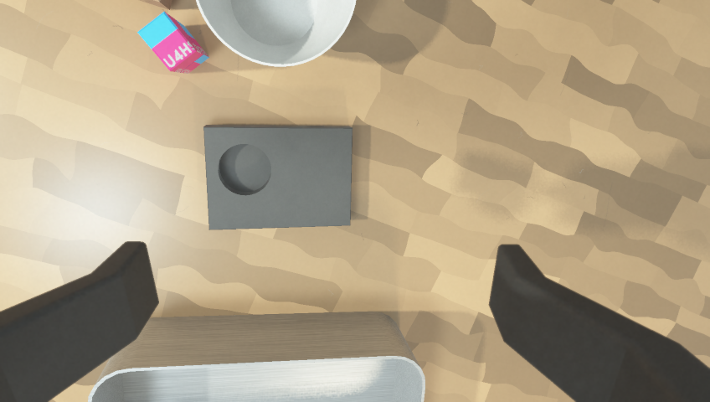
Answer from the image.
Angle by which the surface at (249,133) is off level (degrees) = 0
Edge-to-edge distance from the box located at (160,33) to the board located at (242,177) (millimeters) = 30
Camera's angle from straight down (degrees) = 18
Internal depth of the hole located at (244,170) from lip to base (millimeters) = 9
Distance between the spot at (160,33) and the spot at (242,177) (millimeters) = 95
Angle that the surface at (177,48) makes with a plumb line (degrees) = 90
